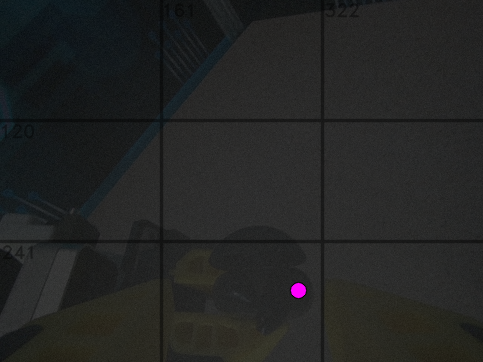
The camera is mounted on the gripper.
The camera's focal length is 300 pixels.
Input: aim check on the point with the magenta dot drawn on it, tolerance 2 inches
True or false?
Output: True
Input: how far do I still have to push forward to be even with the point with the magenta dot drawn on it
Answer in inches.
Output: 1.3
